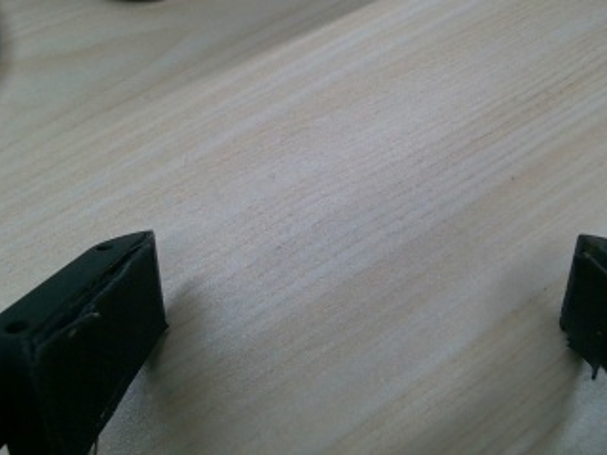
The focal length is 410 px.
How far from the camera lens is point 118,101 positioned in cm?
12.9

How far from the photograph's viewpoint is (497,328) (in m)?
0.093

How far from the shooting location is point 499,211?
0.106 meters

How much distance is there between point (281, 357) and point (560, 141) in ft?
0.323

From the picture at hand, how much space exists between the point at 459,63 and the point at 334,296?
8.8cm

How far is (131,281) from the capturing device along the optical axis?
2.93 inches

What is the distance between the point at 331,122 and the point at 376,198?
0.094 feet

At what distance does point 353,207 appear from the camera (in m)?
0.109

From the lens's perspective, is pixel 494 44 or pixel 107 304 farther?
pixel 494 44

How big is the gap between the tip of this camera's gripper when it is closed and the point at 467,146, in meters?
0.044

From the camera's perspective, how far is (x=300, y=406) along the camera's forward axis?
88 mm

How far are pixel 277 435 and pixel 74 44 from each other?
0.453ft

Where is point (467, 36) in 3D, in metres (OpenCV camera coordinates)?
(0.055, -0.064, 0.135)

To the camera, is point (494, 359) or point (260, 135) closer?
point (494, 359)

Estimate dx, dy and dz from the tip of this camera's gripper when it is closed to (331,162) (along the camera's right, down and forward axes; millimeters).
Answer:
(-8, -26, 2)

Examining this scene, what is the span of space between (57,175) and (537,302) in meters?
0.130

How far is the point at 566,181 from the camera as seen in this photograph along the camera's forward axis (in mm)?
109

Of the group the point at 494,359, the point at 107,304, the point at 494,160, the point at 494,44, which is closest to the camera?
the point at 107,304

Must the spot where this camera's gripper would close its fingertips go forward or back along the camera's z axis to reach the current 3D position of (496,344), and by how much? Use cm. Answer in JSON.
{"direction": "back", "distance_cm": 2.2}

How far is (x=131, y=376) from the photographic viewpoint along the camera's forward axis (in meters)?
0.075

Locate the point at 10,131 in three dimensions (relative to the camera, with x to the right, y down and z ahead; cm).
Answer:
(-8.6, -2.8, 12.5)

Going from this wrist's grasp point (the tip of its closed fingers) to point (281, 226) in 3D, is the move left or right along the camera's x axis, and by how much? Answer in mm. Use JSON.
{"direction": "left", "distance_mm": 21}

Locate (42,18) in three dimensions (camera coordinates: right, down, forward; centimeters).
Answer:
(-9.1, -7.3, 14.7)

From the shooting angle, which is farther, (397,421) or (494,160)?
(494,160)

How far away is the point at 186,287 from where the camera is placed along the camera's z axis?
0.101 m

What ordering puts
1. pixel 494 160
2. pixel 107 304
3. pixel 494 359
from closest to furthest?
pixel 107 304 → pixel 494 359 → pixel 494 160

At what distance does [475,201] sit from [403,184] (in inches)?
0.77
